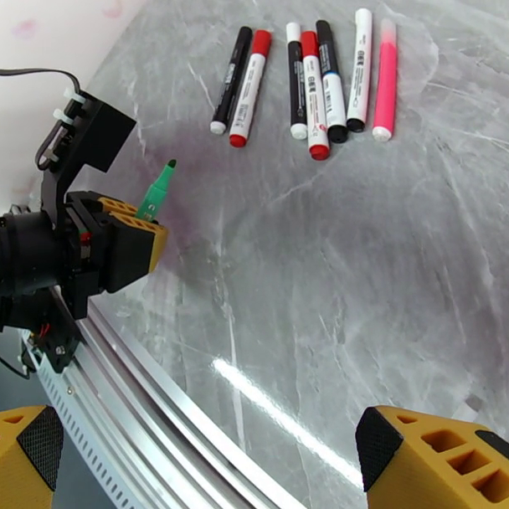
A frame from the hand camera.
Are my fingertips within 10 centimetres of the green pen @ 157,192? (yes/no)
No.
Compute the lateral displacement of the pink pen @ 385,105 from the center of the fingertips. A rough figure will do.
Right 13 centimetres.
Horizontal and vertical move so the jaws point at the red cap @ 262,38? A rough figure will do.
Right 6 centimetres; up 14 centimetres.
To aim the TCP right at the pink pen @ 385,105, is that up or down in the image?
Up.
